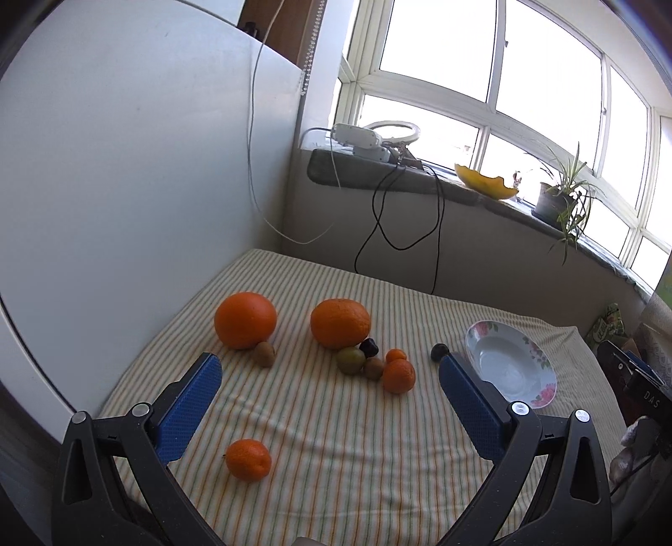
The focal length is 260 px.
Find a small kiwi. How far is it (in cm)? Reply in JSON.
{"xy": [264, 353], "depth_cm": 26.9}
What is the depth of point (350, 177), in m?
0.574
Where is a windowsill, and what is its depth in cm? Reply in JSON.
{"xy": [358, 173], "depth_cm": 56.8}
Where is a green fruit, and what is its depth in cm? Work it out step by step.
Pixel: (351, 359)
Edges: (338, 365), (365, 356)
Span in pixels = sqrt((365 - 338)^2 + (365 - 356)^2) = 28 px
Physical span: about 3.3 cm
Depth = focal length * physical span / span in pixels = 260 * 3.3 / 28 = 30.6 cm
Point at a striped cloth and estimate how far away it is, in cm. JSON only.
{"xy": [369, 465], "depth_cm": 18.9}
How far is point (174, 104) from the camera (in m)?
0.188
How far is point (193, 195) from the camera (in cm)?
28.8
